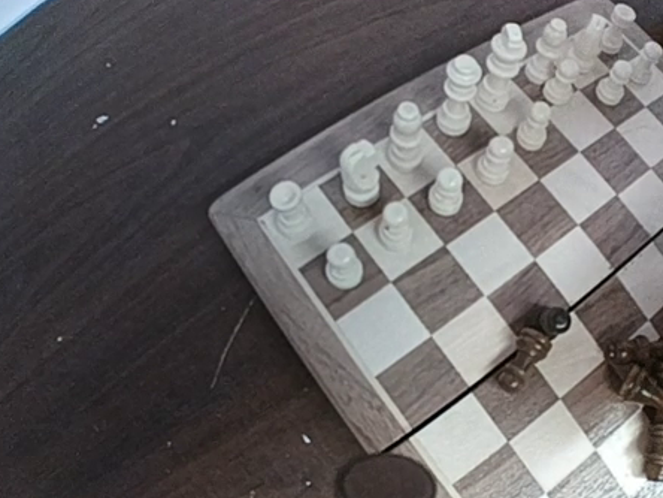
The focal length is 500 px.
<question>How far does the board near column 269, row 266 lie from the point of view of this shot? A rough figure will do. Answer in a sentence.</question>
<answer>From the viewpoint of this photo, the board near column 269, row 266 is 23 centimeters away.</answer>
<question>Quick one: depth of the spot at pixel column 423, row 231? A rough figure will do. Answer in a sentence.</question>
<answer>The estimated depth of the spot at pixel column 423, row 231 from the camera is 23 centimeters.</answer>
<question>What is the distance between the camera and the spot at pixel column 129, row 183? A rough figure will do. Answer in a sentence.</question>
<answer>Looking through the camera, the spot at pixel column 129, row 183 is about 28 centimeters away.</answer>
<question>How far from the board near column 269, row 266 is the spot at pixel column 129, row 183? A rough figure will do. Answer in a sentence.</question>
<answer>The estimated distance from the board near column 269, row 266 to the spot at pixel column 129, row 183 is 12 centimeters.</answer>
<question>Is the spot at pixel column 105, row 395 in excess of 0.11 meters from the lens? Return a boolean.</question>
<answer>True</answer>
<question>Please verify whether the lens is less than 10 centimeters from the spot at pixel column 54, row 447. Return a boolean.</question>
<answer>False</answer>
